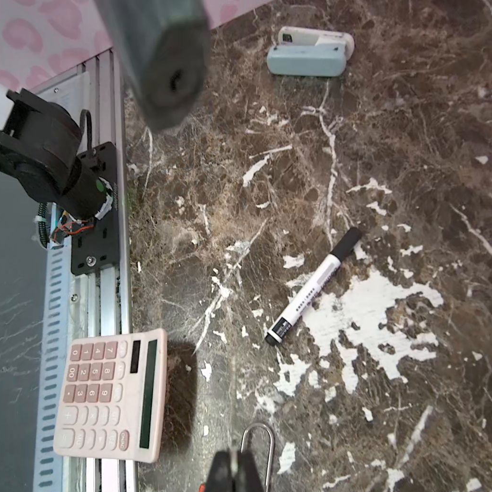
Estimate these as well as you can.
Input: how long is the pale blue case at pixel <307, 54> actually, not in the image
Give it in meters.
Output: 0.106
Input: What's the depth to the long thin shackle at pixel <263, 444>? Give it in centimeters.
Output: 30.6
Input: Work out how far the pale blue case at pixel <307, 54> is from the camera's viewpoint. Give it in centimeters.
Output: 40.6
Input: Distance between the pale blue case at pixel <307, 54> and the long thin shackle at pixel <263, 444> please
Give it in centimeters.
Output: 43.3
